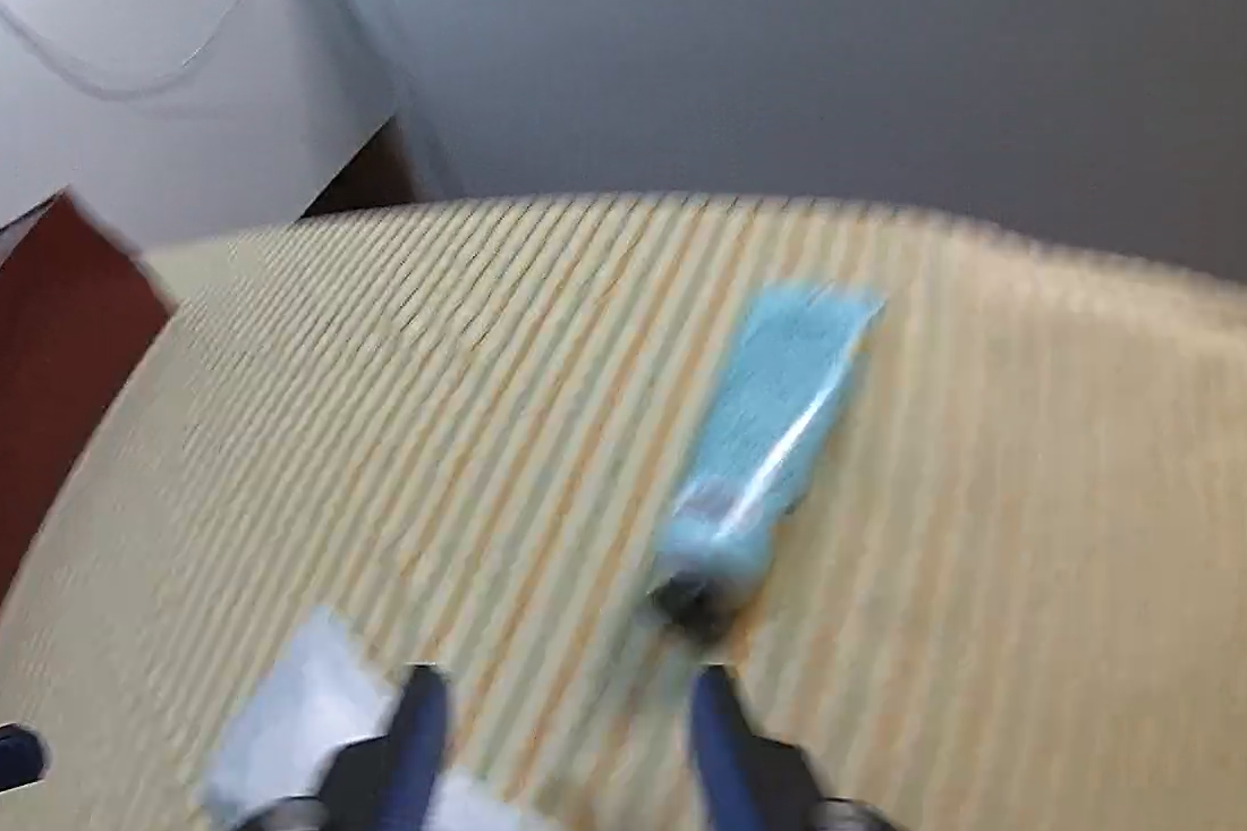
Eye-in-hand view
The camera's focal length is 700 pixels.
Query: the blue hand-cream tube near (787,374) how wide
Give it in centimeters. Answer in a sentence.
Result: Measured across, the blue hand-cream tube near (787,374) comes to 2.7 cm.
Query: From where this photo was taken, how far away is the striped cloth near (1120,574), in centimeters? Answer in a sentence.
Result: In this image, the depth of the striped cloth near (1120,574) is roughly 12.1 cm.
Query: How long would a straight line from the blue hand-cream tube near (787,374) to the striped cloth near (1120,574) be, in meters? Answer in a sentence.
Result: As the crow flies, the blue hand-cream tube near (787,374) to the striped cloth near (1120,574) is 0.095 m.
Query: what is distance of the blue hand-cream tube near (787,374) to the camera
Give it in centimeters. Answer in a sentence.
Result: The depth of the blue hand-cream tube near (787,374) is 15.4 cm.
